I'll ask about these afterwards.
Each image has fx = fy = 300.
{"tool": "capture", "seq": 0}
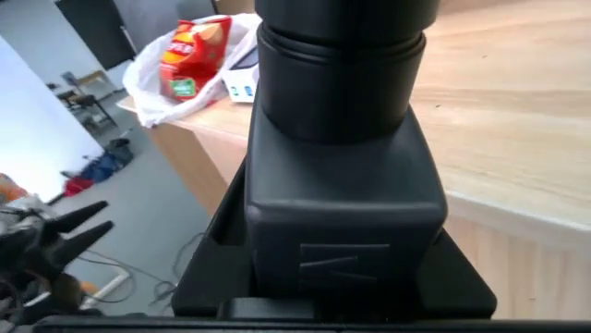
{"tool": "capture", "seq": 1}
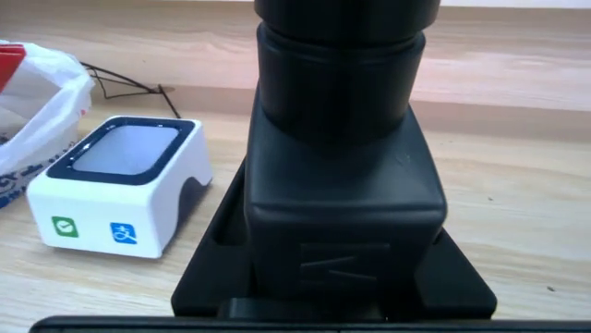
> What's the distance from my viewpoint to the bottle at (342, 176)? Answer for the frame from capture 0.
Approximately 6.1 centimeters
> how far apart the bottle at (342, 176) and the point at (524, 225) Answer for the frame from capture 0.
Approximately 15.9 centimeters
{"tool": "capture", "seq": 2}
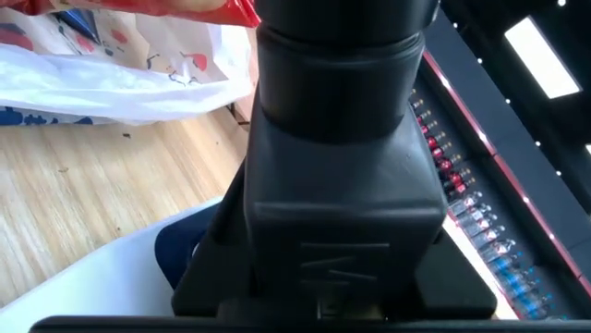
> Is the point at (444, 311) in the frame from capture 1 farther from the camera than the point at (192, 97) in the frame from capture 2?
No
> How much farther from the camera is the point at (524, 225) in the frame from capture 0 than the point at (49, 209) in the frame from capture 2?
3.0 centimeters
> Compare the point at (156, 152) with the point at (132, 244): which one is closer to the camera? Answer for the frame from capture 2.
The point at (132, 244)
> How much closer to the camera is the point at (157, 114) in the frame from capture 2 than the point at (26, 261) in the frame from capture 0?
25.4 centimeters
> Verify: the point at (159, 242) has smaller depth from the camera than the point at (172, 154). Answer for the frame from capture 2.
Yes
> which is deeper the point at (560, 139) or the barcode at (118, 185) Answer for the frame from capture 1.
The point at (560, 139)
